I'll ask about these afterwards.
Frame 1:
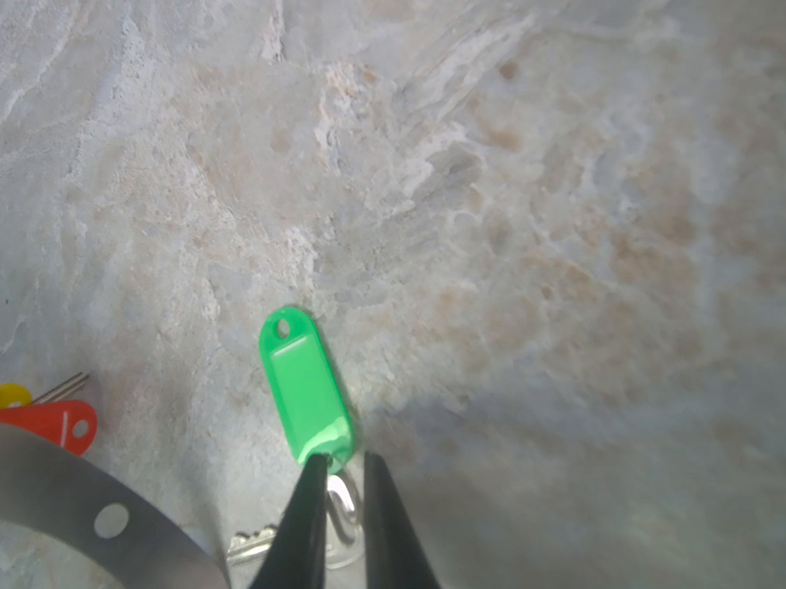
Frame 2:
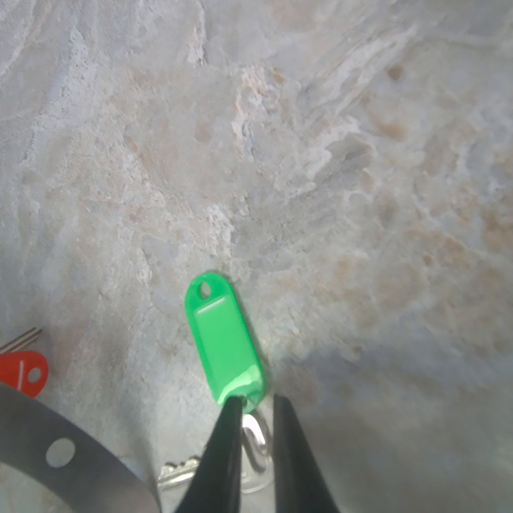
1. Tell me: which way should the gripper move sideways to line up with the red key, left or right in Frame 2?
left
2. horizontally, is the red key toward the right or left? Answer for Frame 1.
left
